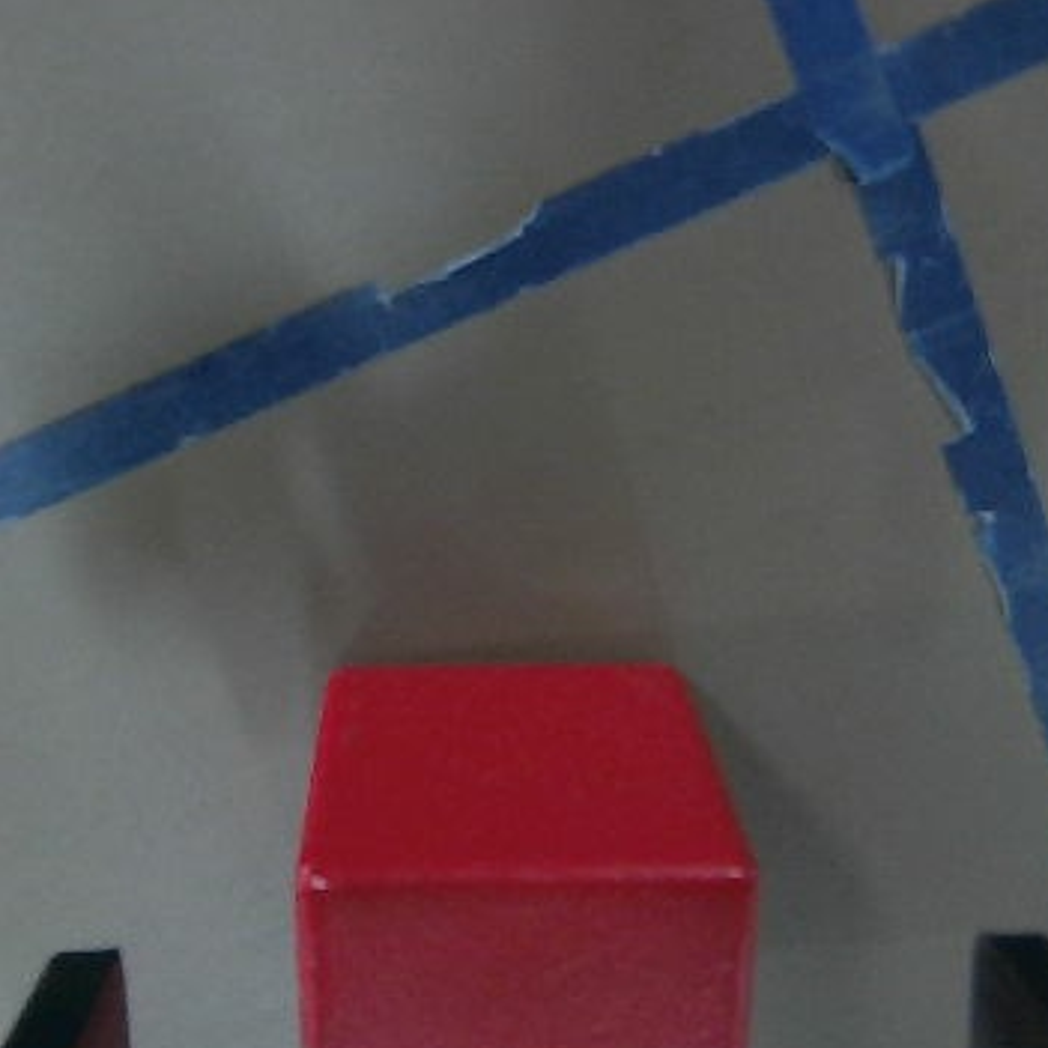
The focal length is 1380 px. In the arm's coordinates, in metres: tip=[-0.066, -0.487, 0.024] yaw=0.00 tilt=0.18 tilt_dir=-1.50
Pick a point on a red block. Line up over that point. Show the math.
Red block: at (526, 867)
Spot straight below the gripper: (539, 973)
Offset right in the picture: about -0.002 m
Offset up in the picture: about 0.020 m
Picture right, in the arm's axes = (cos(yaw), sin(yaw)) = (cos(0.00), sin(0.00)) = (1.000, 0.000)
Picture up, in the arm's axes = (-sin(yaw), cos(yaw)) = (0.000, 1.000)
Move = offset right * picture right + offset up * picture up = -0.002 * (1.000, 0.000) + 0.020 * (0.000, 1.000) = (-0.002, 0.020) m
Goal = tip + move = (-0.066, -0.487) + (-0.002, 0.020) = (-0.068, -0.467) m
Length of the move = sqrt((-0.002)^2 + 0.020^2) = 0.02010 m
Already lined up (within 0.02 m)? 0.02010 >= 0.02, so no
